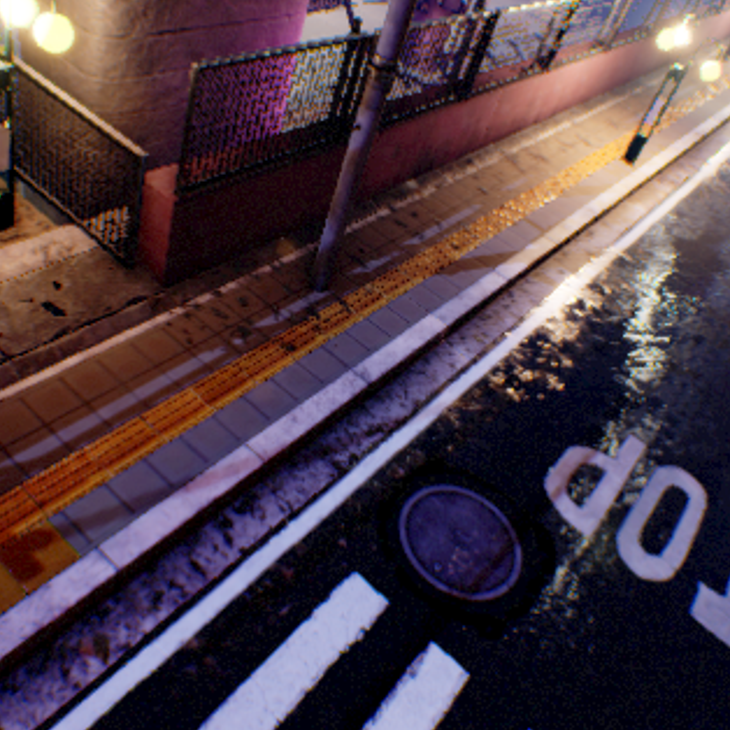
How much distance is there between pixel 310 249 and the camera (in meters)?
8.03

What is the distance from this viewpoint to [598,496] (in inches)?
272

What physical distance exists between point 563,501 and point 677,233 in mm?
6415

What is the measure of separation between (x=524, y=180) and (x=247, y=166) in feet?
17.8

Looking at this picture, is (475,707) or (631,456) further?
(631,456)

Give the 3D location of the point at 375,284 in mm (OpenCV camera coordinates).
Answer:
(107, -887, 7903)

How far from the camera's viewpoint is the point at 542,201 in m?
10.4

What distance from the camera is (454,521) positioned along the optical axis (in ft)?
20.5

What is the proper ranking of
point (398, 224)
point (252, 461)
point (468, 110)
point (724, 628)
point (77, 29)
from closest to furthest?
point (252, 461), point (724, 628), point (77, 29), point (398, 224), point (468, 110)

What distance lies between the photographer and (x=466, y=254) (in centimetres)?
885

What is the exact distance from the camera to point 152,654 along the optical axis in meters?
4.82

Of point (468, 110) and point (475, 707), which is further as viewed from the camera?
point (468, 110)

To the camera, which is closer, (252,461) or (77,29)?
(252,461)

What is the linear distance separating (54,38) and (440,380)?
451cm

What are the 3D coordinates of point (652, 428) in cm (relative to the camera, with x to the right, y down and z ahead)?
(297, 63, 782)

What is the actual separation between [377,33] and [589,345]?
4173mm

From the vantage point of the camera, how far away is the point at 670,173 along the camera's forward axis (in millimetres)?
13052

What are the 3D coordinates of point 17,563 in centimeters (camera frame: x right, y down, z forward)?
(-219, 123, 475)

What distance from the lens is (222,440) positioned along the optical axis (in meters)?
5.88

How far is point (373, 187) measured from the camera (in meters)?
8.95

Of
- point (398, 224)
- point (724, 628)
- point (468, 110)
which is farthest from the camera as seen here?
point (468, 110)

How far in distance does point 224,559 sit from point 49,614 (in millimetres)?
1218

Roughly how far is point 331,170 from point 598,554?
182 inches
